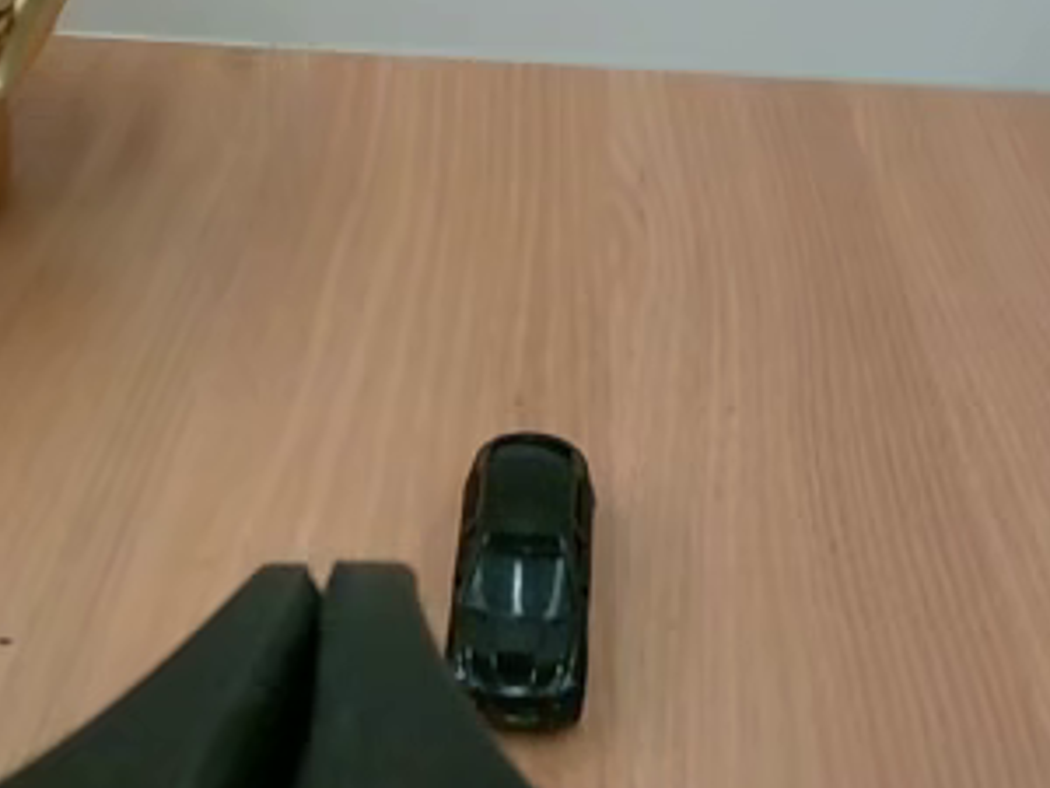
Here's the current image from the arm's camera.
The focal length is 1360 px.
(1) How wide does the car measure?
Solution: 26 millimeters
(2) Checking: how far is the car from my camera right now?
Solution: 260 millimeters
